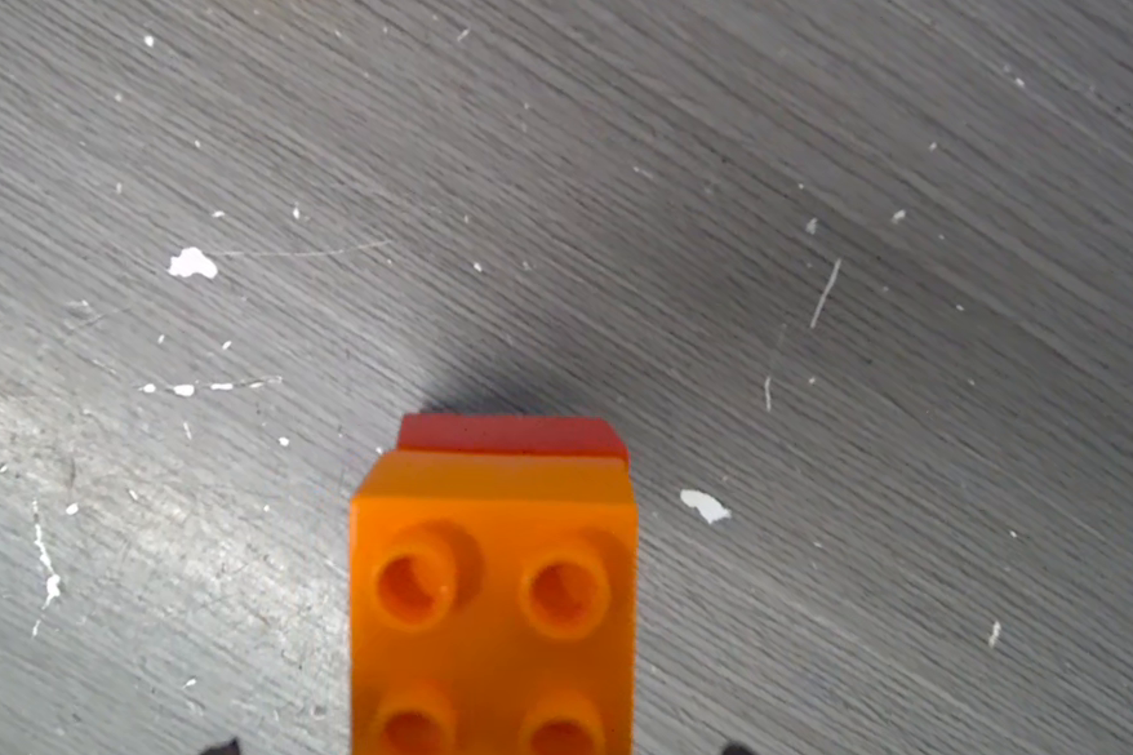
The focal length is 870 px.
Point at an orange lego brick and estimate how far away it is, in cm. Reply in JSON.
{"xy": [488, 541], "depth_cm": 9.6}
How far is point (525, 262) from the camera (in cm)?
20.6
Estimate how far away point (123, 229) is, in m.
0.203
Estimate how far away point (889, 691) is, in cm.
21.7
